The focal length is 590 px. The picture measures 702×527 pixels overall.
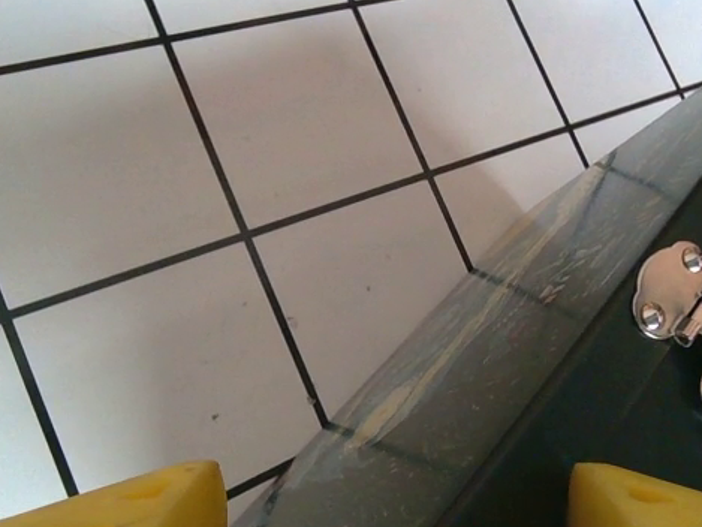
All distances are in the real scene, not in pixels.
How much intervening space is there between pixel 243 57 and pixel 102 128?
7.4cm

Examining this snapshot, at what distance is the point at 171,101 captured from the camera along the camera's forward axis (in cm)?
27.6

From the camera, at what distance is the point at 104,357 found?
0.24 m

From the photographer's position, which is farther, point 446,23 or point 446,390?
point 446,23

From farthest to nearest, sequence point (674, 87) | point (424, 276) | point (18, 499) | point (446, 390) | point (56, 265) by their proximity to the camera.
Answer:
point (674, 87)
point (424, 276)
point (56, 265)
point (18, 499)
point (446, 390)

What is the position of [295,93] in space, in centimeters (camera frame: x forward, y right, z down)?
(29.5, -2.7, -8.3)

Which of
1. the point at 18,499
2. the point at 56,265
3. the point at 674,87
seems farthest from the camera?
the point at 674,87

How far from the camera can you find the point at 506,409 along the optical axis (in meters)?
0.10

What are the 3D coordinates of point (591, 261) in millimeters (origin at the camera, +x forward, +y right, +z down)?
(137, 57, -1)

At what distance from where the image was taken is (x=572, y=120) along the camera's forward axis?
34.3cm

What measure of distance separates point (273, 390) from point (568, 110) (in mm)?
234

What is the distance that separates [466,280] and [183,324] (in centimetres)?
13.2

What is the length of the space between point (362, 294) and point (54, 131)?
5.93 inches

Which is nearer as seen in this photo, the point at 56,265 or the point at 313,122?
the point at 56,265

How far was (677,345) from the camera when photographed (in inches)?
4.22

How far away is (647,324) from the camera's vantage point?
0.10 meters

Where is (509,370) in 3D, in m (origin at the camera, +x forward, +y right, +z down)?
(0.120, 0.033, 0.022)

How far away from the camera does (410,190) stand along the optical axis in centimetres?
30.1

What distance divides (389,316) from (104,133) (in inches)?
5.94

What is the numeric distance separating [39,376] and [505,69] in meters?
0.28

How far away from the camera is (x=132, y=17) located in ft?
0.92

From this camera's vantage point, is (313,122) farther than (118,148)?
Yes

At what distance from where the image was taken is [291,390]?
26.1 cm
